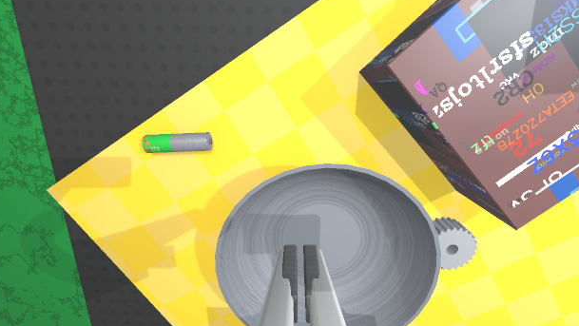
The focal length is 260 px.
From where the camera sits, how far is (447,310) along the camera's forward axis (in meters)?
0.25

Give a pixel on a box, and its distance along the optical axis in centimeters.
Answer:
(498,96), 13.4 centimeters

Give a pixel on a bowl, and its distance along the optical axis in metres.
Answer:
[352,237], 0.226 metres

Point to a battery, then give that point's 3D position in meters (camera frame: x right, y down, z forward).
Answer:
[177,143], at (-0.085, -0.015, 0.198)

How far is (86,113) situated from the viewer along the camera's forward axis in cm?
21.1

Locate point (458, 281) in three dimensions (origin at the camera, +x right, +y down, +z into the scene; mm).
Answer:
(157, 110, 240)

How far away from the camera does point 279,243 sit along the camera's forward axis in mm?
230

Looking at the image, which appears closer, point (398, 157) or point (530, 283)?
point (398, 157)

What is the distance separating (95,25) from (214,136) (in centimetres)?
11.5

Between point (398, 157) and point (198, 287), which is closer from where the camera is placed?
point (398, 157)

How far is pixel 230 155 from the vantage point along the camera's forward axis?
0.21 meters

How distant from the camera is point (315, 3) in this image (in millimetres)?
181

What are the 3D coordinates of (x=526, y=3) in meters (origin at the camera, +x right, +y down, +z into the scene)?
(0.111, -0.075, 0.122)

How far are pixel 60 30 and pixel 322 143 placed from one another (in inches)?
8.36

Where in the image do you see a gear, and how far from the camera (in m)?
(458, 241), 0.208 m

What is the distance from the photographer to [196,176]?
220 mm

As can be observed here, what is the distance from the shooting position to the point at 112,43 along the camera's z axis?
19.5 centimetres

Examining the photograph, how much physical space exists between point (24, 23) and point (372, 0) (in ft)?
0.83

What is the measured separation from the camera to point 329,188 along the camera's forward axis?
0.21 metres

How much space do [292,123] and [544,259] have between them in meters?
0.26
